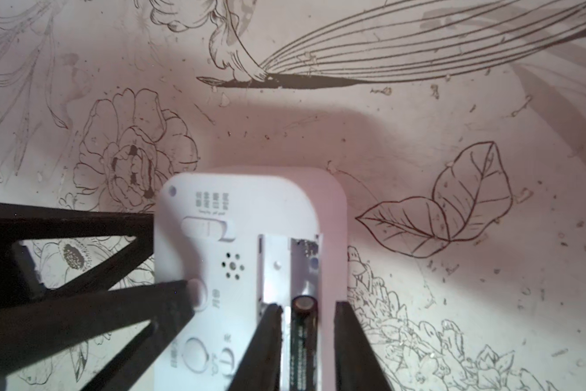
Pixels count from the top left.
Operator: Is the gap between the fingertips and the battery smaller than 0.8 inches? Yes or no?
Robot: Yes
